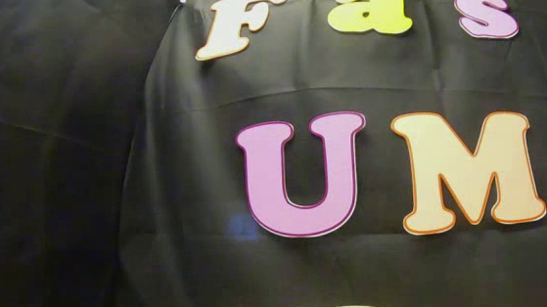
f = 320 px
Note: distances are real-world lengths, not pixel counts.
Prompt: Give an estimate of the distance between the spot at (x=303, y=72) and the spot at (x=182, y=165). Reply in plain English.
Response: The straight-line distance between the spot at (x=303, y=72) and the spot at (x=182, y=165) is 39.2 cm.

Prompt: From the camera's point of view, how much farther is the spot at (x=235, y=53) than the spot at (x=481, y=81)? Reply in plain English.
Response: The depth gap between the spot at (x=481, y=81) and the farther spot at (x=235, y=53) is 21.6 cm.

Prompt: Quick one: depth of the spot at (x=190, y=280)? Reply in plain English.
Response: The camera sees the spot at (x=190, y=280) at a depth of 71.5 cm.

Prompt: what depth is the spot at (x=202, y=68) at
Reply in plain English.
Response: The camera sees the spot at (x=202, y=68) at a depth of 85.0 cm.

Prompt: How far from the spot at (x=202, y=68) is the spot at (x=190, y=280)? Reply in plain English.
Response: The distance of the spot at (x=190, y=280) from the spot at (x=202, y=68) is about 63.2 cm.

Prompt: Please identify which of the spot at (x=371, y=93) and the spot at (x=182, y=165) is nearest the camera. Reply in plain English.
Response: From the camera's viewpoint, the closer of the spot at (x=371, y=93) and the spot at (x=182, y=165) is the spot at (x=371, y=93).

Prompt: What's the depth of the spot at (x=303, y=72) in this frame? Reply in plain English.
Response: The range from the camera to the spot at (x=303, y=72) is 73.6 cm.

